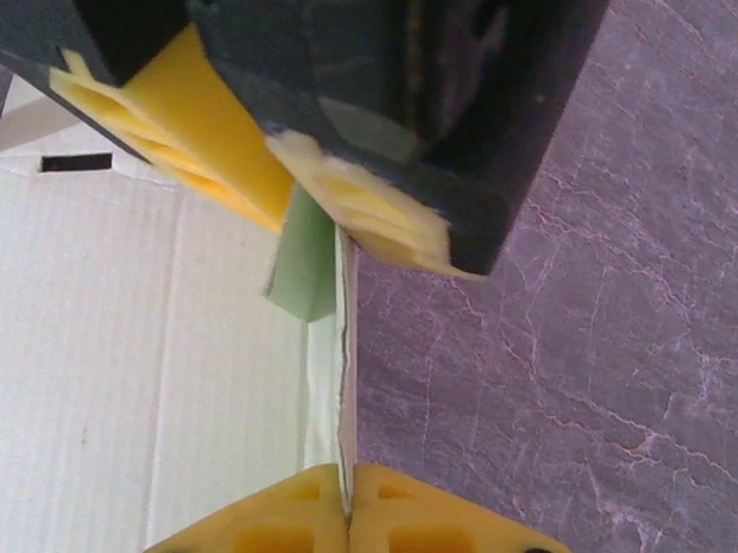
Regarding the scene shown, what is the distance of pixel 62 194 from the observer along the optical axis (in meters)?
0.136

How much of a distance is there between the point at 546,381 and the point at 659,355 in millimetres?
54

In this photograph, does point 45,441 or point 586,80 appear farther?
point 586,80

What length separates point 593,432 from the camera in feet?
0.614

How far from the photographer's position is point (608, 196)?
22.4 cm

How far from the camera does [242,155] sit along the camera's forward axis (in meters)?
0.084

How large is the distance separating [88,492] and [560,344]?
5.98 inches

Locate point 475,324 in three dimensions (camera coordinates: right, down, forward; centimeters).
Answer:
(3.5, 1.6, 18.3)

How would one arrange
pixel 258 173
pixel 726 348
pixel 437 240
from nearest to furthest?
1. pixel 437 240
2. pixel 258 173
3. pixel 726 348

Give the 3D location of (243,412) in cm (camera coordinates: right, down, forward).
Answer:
(-3.0, 3.2, 12.8)

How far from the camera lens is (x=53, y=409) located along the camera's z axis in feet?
0.406

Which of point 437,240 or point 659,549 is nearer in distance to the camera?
point 437,240

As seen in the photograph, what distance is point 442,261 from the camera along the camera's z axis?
78 millimetres

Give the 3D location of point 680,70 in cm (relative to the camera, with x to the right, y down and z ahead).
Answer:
(14.9, -9.9, 26.6)

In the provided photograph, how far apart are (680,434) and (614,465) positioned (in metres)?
0.033

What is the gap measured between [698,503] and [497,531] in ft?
0.550

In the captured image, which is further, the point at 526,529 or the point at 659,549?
the point at 659,549

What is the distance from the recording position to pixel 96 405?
0.125m

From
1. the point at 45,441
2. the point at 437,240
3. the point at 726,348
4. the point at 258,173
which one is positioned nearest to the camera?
the point at 437,240

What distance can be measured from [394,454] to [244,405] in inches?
2.10

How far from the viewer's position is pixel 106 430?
0.124m

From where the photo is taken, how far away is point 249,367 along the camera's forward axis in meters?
0.131
